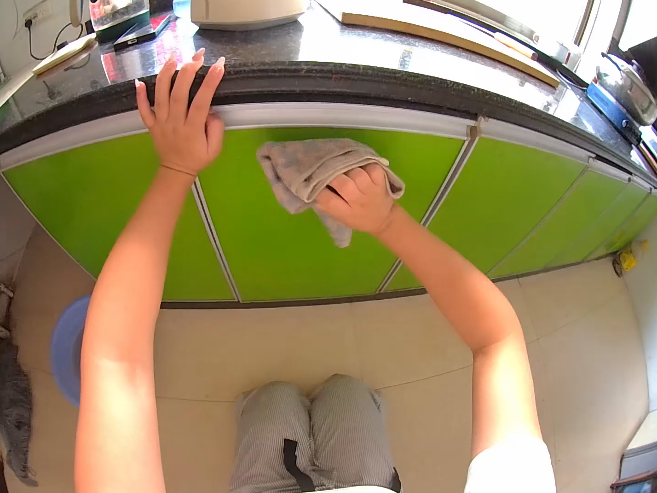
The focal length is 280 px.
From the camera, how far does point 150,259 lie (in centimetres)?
23.4

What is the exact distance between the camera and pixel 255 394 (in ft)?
2.066

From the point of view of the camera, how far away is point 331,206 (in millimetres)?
299

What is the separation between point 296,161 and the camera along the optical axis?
287 mm

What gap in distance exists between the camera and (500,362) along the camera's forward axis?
0.250 meters

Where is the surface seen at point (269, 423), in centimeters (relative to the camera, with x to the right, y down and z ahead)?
(-12.7, 40.9, 54.8)

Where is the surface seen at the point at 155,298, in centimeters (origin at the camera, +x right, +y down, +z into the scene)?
(-16.7, 5.2, 23.5)

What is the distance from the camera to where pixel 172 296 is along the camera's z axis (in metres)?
1.035

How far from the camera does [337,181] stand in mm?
282

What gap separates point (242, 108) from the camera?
300 mm

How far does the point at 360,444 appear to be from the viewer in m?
0.537
